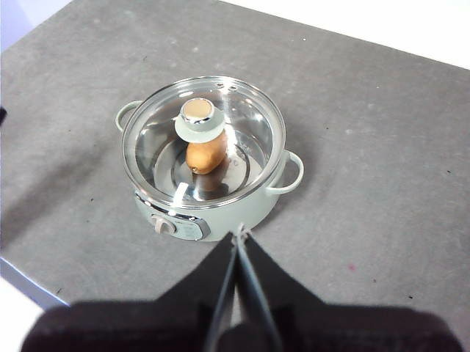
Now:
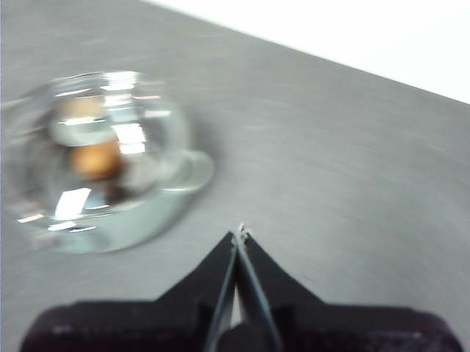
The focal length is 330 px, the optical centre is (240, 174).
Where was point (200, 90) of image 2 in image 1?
[301, 94]
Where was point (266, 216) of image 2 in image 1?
[361, 225]
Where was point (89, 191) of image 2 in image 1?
[197, 182]
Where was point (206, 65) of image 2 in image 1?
[309, 70]
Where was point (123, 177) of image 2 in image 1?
[226, 172]
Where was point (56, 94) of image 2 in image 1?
[181, 93]
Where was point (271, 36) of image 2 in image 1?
[379, 40]
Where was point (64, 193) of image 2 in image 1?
[176, 182]
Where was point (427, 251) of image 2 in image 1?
out of view
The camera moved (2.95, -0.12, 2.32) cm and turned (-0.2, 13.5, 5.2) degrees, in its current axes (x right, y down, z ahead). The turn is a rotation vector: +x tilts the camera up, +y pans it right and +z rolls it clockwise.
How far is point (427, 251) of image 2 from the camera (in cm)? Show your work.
Match in image 1: out of view, so can't triangulate
Estimated depth ≈ 58.0 cm
